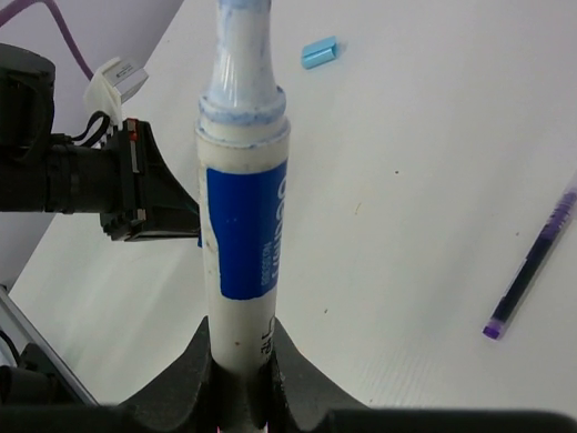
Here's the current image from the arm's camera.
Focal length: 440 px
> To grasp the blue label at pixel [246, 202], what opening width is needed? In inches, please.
0.5 inches.
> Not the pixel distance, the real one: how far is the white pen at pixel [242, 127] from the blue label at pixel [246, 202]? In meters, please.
0.012 meters.
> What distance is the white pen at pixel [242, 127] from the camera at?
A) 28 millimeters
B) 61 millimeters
B
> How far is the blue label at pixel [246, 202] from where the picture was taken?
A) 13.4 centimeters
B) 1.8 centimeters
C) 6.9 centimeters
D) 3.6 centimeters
C
